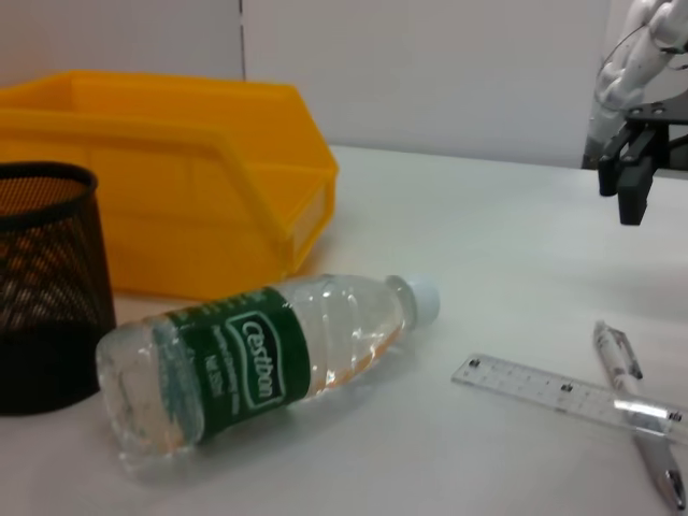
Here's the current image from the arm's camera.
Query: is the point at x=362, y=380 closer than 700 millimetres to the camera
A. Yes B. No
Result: A.
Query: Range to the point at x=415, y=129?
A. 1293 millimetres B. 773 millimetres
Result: B.
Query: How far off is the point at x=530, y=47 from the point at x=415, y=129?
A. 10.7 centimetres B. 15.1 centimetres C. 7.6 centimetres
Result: B.
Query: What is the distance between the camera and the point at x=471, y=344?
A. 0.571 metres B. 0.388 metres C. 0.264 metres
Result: B.
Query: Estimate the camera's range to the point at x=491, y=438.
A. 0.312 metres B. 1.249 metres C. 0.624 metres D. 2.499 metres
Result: A.
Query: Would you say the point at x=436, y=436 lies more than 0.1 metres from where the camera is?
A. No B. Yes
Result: B.
